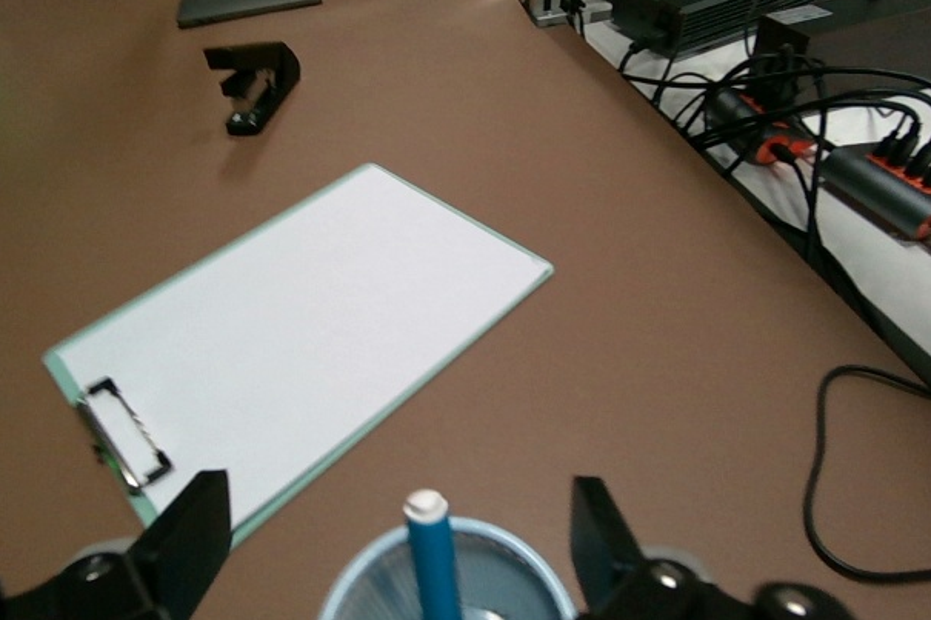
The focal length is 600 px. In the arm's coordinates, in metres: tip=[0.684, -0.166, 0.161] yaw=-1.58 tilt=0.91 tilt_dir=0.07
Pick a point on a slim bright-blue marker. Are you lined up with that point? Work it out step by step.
Slim bright-blue marker: pixel (427, 508)
Going straight down, the gripper lands at: (429, 561)
Gap right in the picture ≈ 0.001 m
Gap up in the picture ≈ 0.013 m
Picture right, in the arm's axes = (cos(yaw), sin(yaw)) = (cos(-1.58), sin(-1.58)) = (-0.009, -1.000)
Picture up, in the arm's axes = (-sin(yaw), cos(yaw)) = (1.000, -0.009)
Move = gap right × picture right + gap up × picture up = 0.001 × (-0.009, -1.000) + 0.013 × (1.000, -0.009) = (0.013, -0.001) m
Target = tip + move = (0.684, -0.166) + (0.013, -0.001) = (0.697, -0.167) m
Length of the move = √(0.013² + (-0.001)²) = 0.013 m
Lined up (within 0.02 m)? 0.013 < 0.02, so yes
